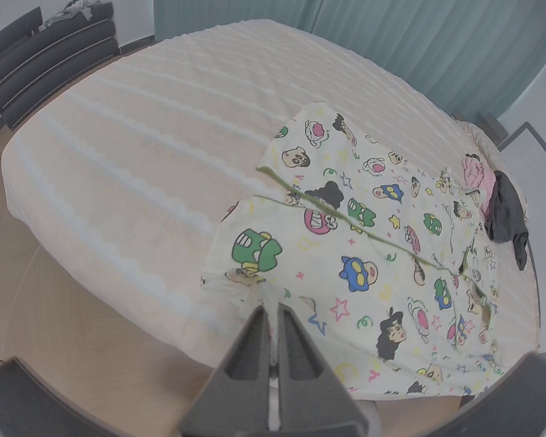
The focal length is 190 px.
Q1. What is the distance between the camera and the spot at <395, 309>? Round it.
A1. 19 centimetres

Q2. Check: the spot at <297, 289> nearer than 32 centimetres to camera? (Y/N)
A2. Y

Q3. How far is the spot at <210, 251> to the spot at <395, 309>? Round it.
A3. 22 centimetres

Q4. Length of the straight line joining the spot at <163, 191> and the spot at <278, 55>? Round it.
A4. 58 centimetres

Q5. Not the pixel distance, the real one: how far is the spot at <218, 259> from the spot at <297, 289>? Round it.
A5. 8 centimetres

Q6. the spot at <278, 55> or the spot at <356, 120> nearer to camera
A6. The spot at <356, 120>

